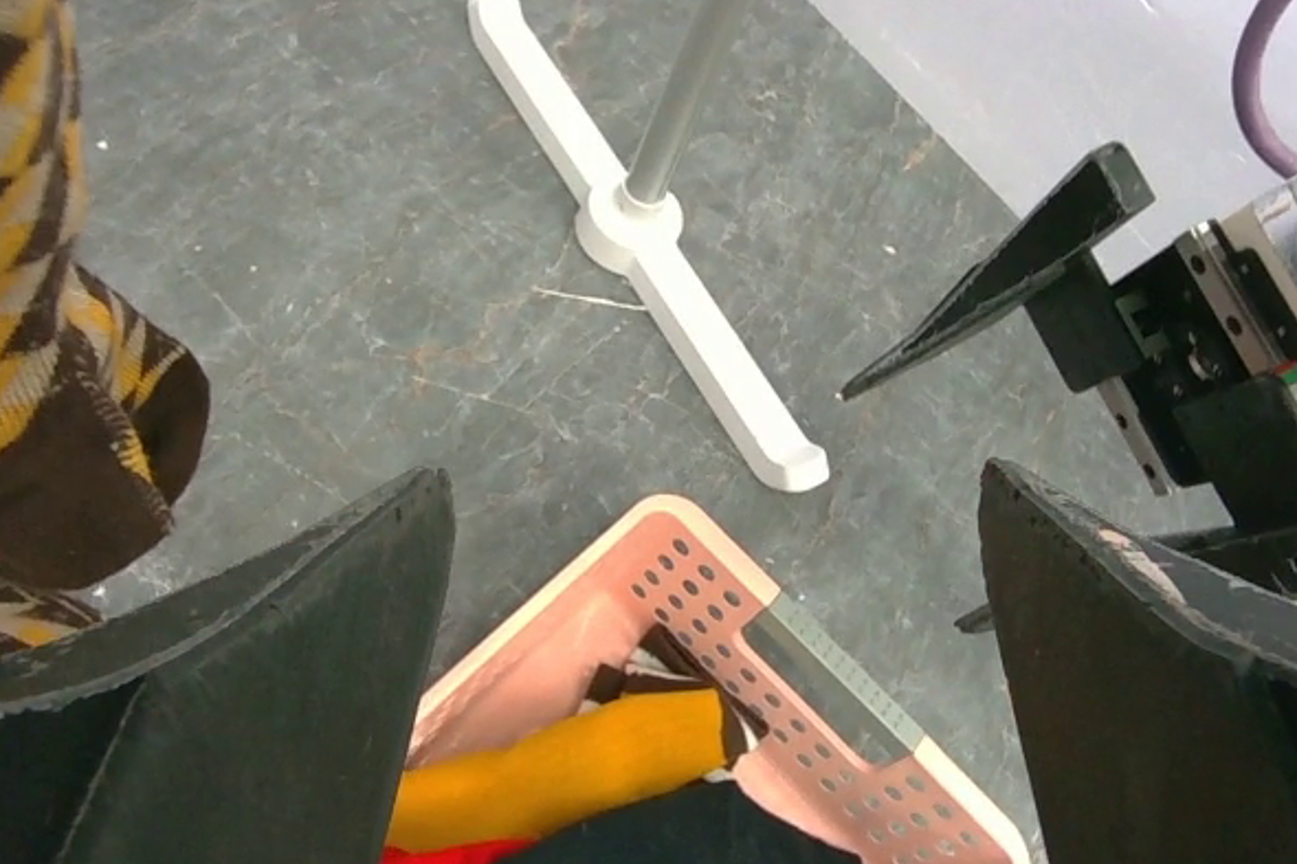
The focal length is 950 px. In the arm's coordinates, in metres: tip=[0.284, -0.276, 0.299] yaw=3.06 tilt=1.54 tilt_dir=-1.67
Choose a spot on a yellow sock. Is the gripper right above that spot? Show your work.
Yellow sock: pixel (636, 748)
Where the gripper would land: (463, 807)
Offset right in the picture ~ 0.063 m
Offset up in the picture ~ 0.028 m
Picture right, in the arm's axes = (cos(yaw), sin(yaw)) = (cos(3.06), sin(3.06)) = (-0.997, 0.082)
Picture up, in the arm's axes = (-sin(yaw), cos(yaw)) = (-0.082, -0.997)
Move = offset right * picture right + offset up * picture up = 0.063 * (-0.997, 0.082) + 0.028 * (-0.082, -0.997) = (-0.065, -0.023) m
New position = tip + move = (0.284, -0.276) + (-0.065, -0.023) = (0.219, -0.299) m
Length of the move = sqrt((-0.065)**2 + (-0.023)**2) = 0.069 m
Lined up (within 0.02 m)? 0.069 >= 0.02, so no
